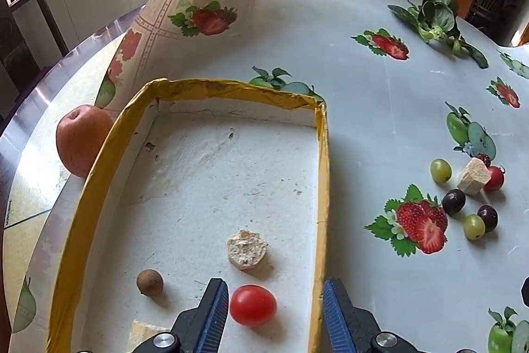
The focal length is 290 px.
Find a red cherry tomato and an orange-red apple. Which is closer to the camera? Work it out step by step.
Red cherry tomato: pixel (252, 304), depth ≈ 18.7 cm
Orange-red apple: pixel (80, 140), depth ≈ 21.9 cm
Comparison: 18.7 < 21.9
Answer: red cherry tomato
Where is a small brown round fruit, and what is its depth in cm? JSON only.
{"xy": [149, 281], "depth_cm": 19.4}
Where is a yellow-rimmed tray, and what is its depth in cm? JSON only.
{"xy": [322, 205], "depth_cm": 21.6}
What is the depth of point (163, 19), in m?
0.297
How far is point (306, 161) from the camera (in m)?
0.273
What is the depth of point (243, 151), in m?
0.276
